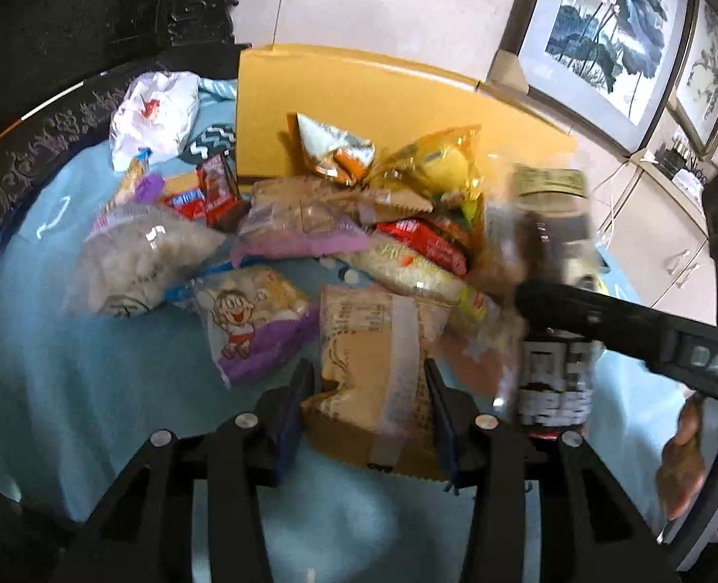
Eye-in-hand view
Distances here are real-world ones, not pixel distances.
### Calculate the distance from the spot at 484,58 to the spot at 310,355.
Straight line: 27.7 in.

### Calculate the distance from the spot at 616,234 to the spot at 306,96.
Straight line: 50.5 in.

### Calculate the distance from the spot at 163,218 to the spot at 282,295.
Straight line: 3.0 in.

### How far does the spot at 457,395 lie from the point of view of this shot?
About 3.5 in from the camera.

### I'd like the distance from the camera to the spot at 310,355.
About 5.9 in from the camera.

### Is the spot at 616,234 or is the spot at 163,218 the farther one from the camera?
Probably the spot at 616,234.

